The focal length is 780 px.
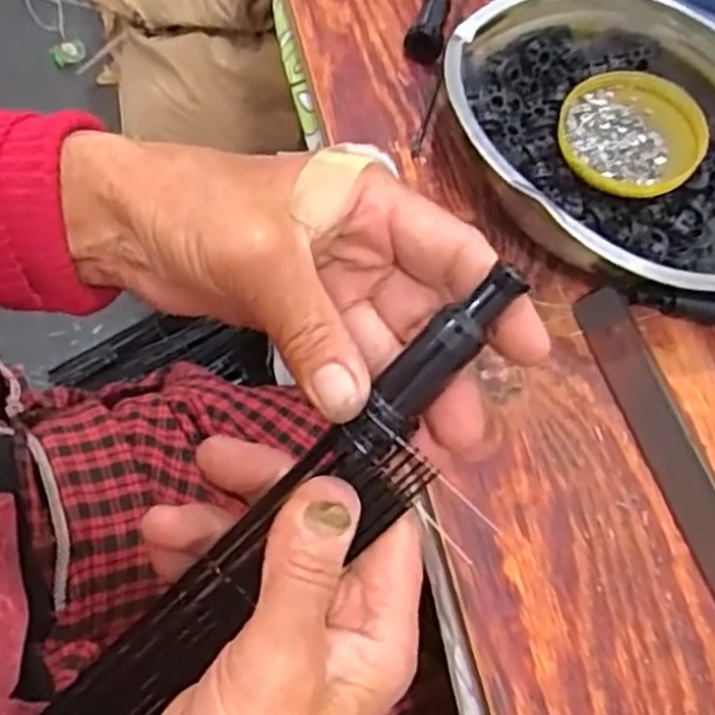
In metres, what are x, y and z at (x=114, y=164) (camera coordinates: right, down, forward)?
(-0.081, -0.064, 0.260)

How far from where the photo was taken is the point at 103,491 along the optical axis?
0.530 meters

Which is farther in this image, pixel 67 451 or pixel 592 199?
pixel 67 451

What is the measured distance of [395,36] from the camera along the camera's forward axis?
1.664 feet

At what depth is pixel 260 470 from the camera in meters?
0.255

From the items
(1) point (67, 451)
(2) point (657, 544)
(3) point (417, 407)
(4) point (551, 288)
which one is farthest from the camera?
(1) point (67, 451)

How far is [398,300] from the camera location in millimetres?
274

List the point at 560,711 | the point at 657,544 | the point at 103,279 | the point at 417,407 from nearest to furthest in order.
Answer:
1. the point at 417,407
2. the point at 103,279
3. the point at 560,711
4. the point at 657,544

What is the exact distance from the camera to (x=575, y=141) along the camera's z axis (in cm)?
46.6

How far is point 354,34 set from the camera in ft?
1.643

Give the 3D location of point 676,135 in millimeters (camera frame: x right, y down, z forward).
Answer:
(192, -134, 470)

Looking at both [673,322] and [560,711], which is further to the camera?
[673,322]

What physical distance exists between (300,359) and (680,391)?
291 millimetres

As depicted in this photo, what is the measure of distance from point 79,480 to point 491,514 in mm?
285

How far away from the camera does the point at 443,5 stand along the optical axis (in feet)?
1.644

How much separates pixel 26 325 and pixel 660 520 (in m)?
1.045

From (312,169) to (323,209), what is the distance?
1.6 cm

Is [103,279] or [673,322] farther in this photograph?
[673,322]

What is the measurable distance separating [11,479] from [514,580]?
326 mm

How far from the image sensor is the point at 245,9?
2.867ft

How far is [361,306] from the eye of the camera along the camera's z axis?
11.06 inches

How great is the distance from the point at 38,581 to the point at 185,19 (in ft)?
2.340

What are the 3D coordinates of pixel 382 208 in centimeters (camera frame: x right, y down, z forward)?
(0.8, -4.9, 25.6)
